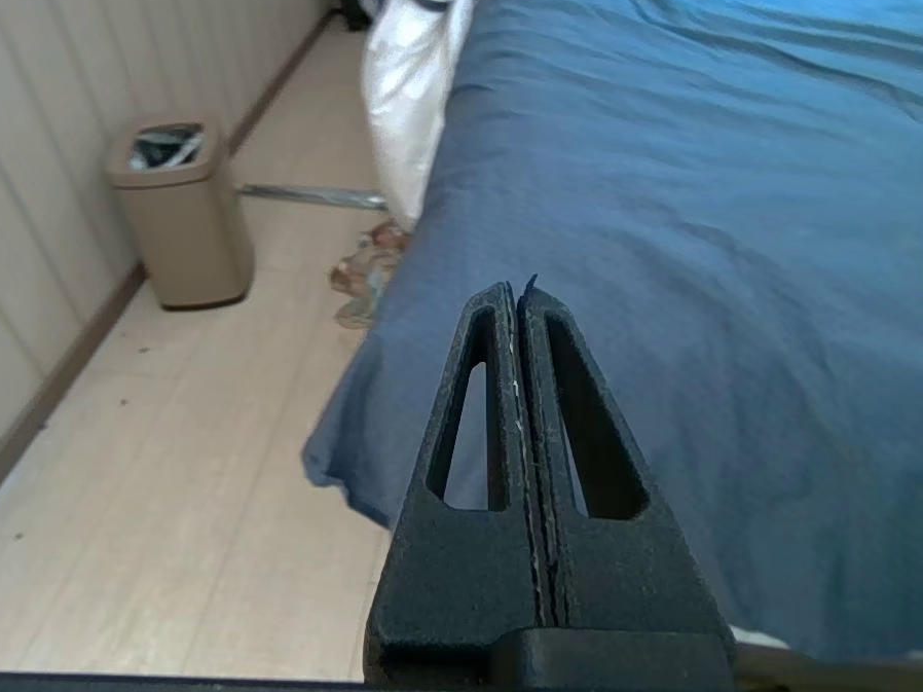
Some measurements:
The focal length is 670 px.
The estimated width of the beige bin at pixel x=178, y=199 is 6.6in.
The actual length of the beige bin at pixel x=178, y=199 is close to 12.9in.
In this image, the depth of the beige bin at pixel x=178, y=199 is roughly 40.5in.
